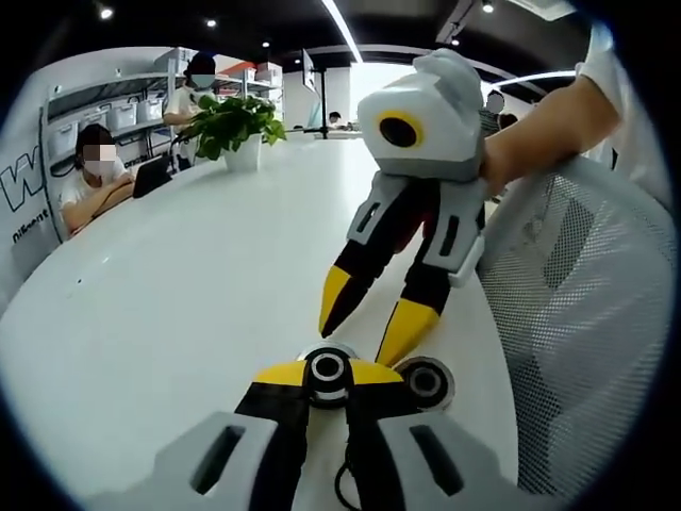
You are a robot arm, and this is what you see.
<question>What is the range offset of pixel x=503, y=247 behind pixel x=392, y=108?
A. 10.8 centimeters B. 3.8 centimeters C. 7.6 centimeters D. 5.3 centimeters</question>
<answer>A. 10.8 centimeters</answer>
<question>Is the camera closer to pixel x=237, y=389 than to pixel x=276, y=207?
A. No B. Yes</question>
<answer>B. Yes</answer>
<question>Pixel x=314, y=298 — depth?
A. 11.6 centimeters B. 20.0 centimeters C. 34.5 centimeters</question>
<answer>B. 20.0 centimeters</answer>
<question>How far is pixel x=367, y=185 from where the picture was taken?
A. 49.9 centimeters B. 8.4 centimeters C. 27.6 centimeters D. 15.3 centimeters</question>
<answer>A. 49.9 centimeters</answer>
<question>Check whether the distance from the camera to pixel x=509, y=377 is below 9 centimeters.
A. Yes B. No</question>
<answer>B. No</answer>
<question>What distance separates pixel x=509, y=377 from pixel x=314, y=298?
A. 40.2 centimeters B. 8.4 centimeters C. 18.4 centimeters</question>
<answer>C. 18.4 centimeters</answer>
